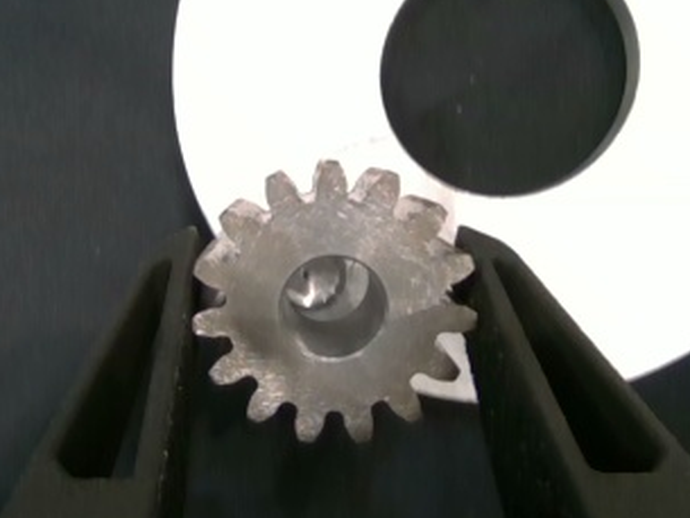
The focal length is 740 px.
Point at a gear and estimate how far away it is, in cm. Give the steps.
Pixel: (324, 297)
Edge pixels: (334, 161), (334, 410)
Size in the image = 410 - 161 = 249 px
True size ≈ 3.6 cm
Distance from the camera = focal length × true size / size in the image = 740 × 3.6 / 249 = 10.7 cm
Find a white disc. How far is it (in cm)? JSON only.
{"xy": [661, 240], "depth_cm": 14.7}
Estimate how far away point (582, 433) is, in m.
0.09
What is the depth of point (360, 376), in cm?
10.7
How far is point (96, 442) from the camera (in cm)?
8.5
